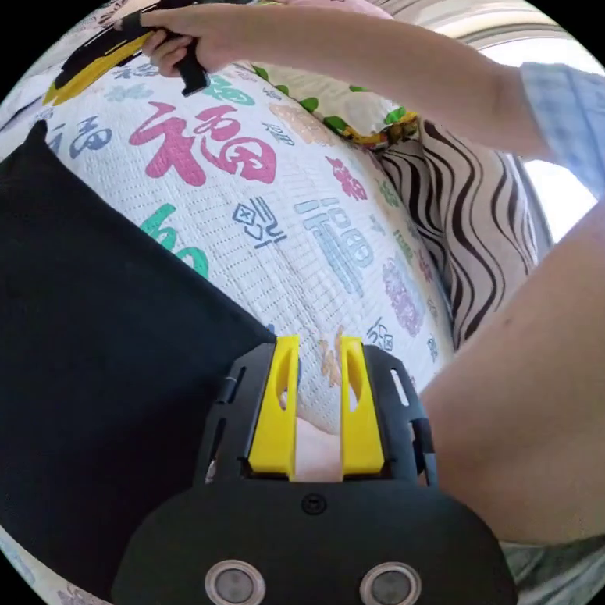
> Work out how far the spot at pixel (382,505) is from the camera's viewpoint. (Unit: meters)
~0.037 meters
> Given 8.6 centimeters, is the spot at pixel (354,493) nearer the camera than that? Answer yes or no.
Yes
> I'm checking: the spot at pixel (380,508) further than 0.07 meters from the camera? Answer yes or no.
No
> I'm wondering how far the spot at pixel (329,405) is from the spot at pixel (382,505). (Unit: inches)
~3.8 inches
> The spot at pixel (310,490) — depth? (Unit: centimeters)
~4.2 centimeters
